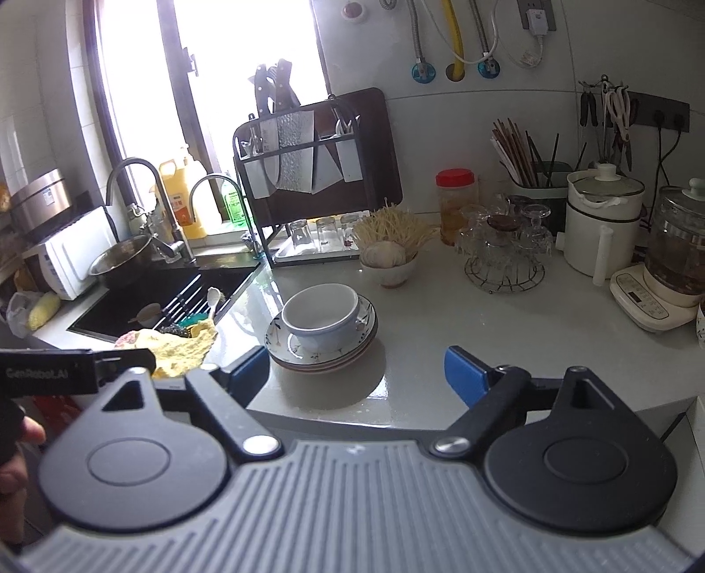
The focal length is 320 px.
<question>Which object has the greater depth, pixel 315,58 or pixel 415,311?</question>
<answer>Pixel 315,58.</answer>
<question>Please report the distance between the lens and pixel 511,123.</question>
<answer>60.4cm.</answer>
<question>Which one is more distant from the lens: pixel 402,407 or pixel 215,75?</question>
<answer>Pixel 215,75.</answer>
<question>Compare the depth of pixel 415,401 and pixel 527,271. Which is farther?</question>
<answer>Pixel 527,271.</answer>
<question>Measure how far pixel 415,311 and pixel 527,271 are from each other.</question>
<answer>24.6cm.</answer>
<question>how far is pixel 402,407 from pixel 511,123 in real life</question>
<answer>61.3cm.</answer>
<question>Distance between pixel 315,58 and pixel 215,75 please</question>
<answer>40.6cm.</answer>
